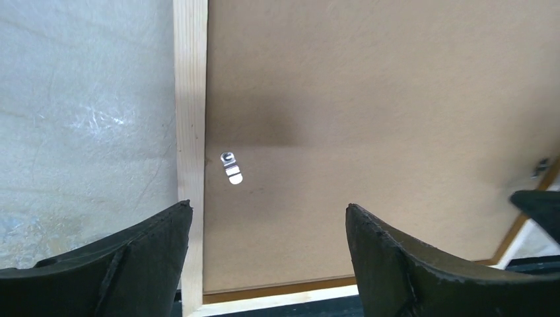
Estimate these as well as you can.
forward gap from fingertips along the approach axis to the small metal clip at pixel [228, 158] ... 0.044 m
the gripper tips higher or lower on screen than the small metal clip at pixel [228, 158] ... lower
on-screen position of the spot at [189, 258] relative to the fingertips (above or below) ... below
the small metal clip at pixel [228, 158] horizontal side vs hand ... left
